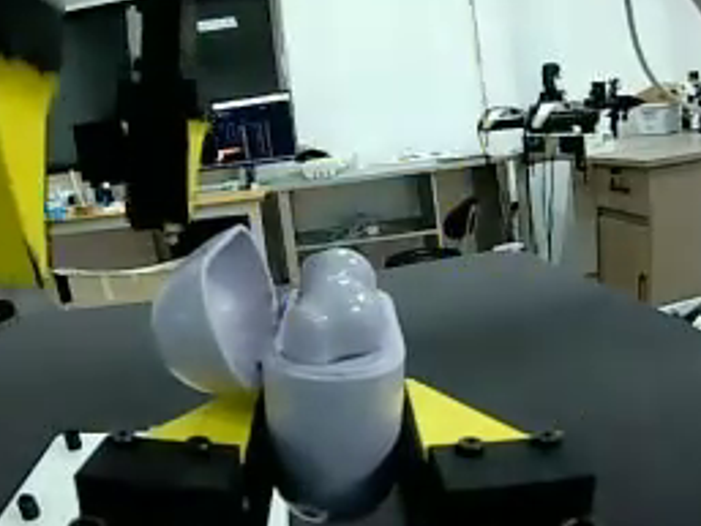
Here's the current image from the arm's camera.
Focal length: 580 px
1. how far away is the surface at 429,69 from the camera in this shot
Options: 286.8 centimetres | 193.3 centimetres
286.8 centimetres
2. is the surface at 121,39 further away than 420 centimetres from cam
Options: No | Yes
No
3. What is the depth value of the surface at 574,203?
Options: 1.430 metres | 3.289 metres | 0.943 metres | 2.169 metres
2.169 metres
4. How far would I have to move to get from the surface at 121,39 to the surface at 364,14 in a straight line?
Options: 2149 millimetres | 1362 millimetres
1362 millimetres
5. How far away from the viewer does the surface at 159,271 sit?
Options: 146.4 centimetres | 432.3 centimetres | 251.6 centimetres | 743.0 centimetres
146.4 centimetres
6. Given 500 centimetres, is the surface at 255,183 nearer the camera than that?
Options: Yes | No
Yes
